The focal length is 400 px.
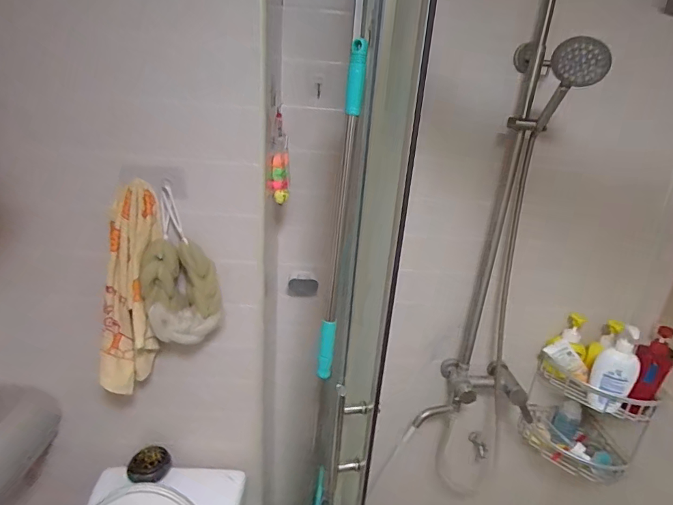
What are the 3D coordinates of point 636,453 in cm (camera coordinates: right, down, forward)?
(81.8, 54.8, 108.7)

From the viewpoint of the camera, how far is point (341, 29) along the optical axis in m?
1.12

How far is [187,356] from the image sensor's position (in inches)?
35.67

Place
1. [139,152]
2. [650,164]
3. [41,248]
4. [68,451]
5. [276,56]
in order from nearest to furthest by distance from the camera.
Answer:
1. [139,152]
2. [276,56]
3. [41,248]
4. [68,451]
5. [650,164]

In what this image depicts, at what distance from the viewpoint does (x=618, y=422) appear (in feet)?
3.74

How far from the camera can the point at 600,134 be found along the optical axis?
4.015ft

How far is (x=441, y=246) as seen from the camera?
132.4 cm

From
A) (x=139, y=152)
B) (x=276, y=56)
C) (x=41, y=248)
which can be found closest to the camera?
(x=139, y=152)

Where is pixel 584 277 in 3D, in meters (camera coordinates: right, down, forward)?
(0.802, 0.081, 1.288)

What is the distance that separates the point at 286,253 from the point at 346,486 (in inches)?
22.18

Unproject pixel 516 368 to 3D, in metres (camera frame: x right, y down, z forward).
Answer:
(0.615, 0.396, 1.363)

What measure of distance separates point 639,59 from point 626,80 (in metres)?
0.06

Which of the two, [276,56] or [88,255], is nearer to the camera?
[276,56]

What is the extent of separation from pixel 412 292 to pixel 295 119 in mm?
689

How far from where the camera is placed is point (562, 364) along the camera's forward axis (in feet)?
3.68

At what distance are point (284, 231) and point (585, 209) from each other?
0.97 m

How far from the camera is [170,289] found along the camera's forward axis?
2.541 feet

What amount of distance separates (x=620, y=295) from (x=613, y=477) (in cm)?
51.3

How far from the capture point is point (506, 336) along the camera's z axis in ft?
4.57

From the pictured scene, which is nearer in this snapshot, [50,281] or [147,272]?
[147,272]

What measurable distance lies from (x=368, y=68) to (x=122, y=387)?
0.79 metres

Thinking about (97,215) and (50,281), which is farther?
(97,215)

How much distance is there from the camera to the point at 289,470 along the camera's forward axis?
1.38m
